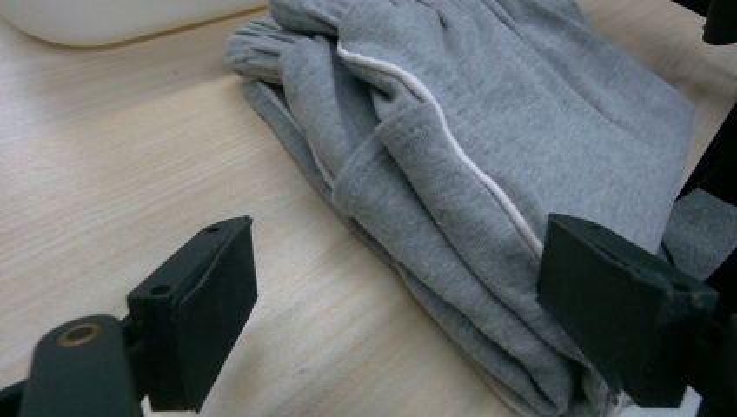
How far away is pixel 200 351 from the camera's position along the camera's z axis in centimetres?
6.9

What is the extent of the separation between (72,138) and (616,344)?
0.185 meters

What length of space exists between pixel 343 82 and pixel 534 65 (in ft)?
0.395

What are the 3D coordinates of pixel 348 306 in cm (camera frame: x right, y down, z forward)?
(-0.7, 3.3, 12.7)

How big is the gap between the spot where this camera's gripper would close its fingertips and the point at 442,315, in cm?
3.4

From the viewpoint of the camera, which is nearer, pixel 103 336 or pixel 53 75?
pixel 103 336

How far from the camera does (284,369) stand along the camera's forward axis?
0.368ft

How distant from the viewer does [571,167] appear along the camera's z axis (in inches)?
6.54

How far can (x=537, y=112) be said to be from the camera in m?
0.183

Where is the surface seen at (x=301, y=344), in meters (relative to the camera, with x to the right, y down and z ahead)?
(-0.021, 0.042, 0.117)

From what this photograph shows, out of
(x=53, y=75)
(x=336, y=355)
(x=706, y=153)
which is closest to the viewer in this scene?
(x=336, y=355)

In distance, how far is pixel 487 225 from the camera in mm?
94

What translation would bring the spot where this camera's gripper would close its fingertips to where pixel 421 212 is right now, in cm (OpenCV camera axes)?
(0.7, -0.6, 0.8)

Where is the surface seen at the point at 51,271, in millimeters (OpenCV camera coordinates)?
(-97, 19, 115)

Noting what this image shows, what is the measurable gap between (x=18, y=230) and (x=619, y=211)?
0.720 ft

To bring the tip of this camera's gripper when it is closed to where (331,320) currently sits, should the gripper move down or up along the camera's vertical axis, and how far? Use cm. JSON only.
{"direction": "down", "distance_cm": 2.9}

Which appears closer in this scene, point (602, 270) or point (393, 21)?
point (602, 270)

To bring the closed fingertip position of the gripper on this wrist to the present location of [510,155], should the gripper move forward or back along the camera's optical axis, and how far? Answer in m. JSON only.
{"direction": "forward", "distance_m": 0.045}

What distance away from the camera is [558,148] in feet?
0.568

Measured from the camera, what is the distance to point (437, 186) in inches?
4.10

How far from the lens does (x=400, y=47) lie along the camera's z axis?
0.137m

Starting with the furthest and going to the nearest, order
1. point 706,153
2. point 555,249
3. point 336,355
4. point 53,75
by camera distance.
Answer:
point 706,153 > point 53,75 > point 336,355 > point 555,249

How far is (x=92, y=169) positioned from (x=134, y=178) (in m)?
0.015

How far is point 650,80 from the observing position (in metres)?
0.224

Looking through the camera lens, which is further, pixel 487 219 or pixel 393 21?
pixel 393 21

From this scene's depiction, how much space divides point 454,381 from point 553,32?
21.3cm

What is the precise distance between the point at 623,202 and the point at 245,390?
0.162 metres
